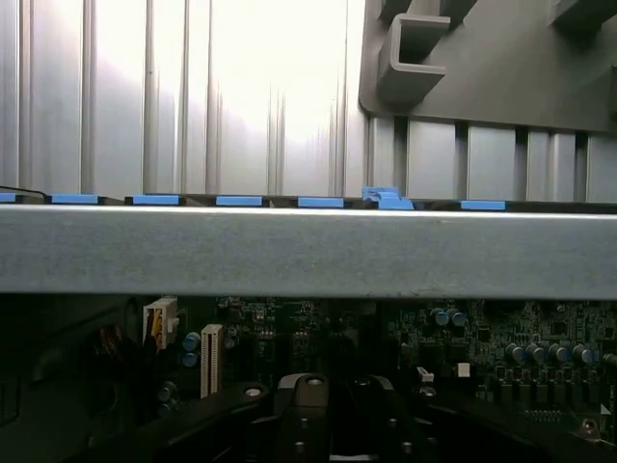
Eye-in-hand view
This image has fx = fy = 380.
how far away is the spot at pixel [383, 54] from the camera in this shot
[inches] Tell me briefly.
The spot at pixel [383, 54] sits about 8.5 inches away.
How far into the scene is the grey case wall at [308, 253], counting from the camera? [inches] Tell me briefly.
The grey case wall at [308, 253] sits about 2.8 inches away.
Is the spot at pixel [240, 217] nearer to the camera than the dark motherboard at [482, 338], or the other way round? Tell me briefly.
The spot at pixel [240, 217].
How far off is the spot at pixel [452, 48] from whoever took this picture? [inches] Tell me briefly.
About 9.3 inches.
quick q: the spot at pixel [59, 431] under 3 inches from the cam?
No.
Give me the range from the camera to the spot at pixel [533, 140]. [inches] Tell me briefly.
Maybe 9.6 inches.
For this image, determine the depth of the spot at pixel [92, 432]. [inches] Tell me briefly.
Depth: 6.6 inches.
